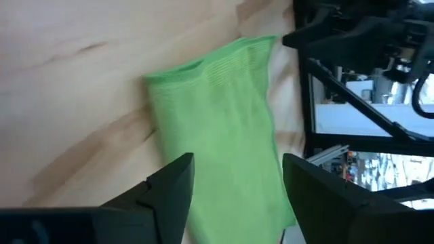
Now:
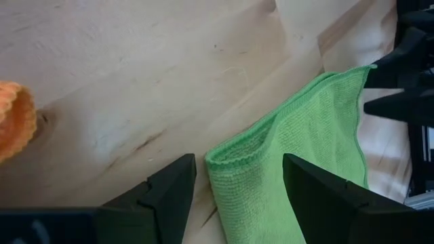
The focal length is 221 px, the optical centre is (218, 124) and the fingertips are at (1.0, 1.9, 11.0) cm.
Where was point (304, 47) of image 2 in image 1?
[226, 10]
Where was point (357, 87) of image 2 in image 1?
[266, 52]
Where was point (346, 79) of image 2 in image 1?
[258, 44]
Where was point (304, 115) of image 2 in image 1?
[226, 67]
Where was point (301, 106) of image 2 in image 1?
[225, 56]
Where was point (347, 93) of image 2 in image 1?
[259, 57]
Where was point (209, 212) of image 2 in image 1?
[147, 133]
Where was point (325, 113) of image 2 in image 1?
[243, 70]
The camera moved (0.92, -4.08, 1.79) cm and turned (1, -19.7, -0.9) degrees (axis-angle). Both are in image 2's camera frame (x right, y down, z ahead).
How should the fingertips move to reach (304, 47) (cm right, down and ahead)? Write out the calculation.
Same point in image 1: (226, 10)
Lens distortion: small
Corrected for the turn = (226, 10) rotated by (-1, 19.7, 0.9) degrees = (308, 7)
Parallax in y = 7 - 47 = -40 px
Pixels from centre = 7 - 124 = -117 px
Depth = (focal length · move down - pixels from centre · move ahead) / parallax = (221 · (-4.08) - (-117) · 1.79) / (-40) = (-901.68 - (-209.43)) / (-40) = -692.25 / (-40) = 17.3 cm
Right of the camera = (x - centre x) · depth / focal length = (304 - 218) · 17.3 / 221 = 6.7 cm
Down from the camera = (y - centre y) · depth / focal length = (47 - 124) · 17.3 / 221 = -6.0 cm
From the fingertips = (right, down, depth) - fingertips = (6.7, -6.0, 17.3) - (1.0, 1.9, 11.0) = (5.7, -7.9, 6.3) cm
Between the fingers? no
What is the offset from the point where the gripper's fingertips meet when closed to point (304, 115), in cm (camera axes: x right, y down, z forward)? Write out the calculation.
Same point in image 1: (226, 67)
Lens distortion: small
Corrected for the turn = (226, 67) rotated by (-1, 19.7, 0.9) degrees = (307, 68)
Parallax in y = 68 - 115 = -47 px
Pixels from centre = 68 - 124 = -56 px
Depth = (focal length · move down - pixels from centre · move ahead) / parallax = (221 · (-4.08) - (-56) · 1.79) / (-47) = (-901.68 - (-100.24)) / (-47) = -801.44 / (-47) = 17.1 cm
Right of the camera = (x - centre x) · depth / focal length = (304 - 218) · 17.1 / 221 = 6.7 cm
Down from the camera = (y - centre y) · depth / focal length = (115 - 124) · 17.1 / 221 = -0.7 cm
From the fingertips = (right, down, depth) - fingertips = (6.7, -0.7, 17.1) - (1.0, 1.9, 11.0) = (5.7, -2.6, 6.1) cm
Between the fingers? no
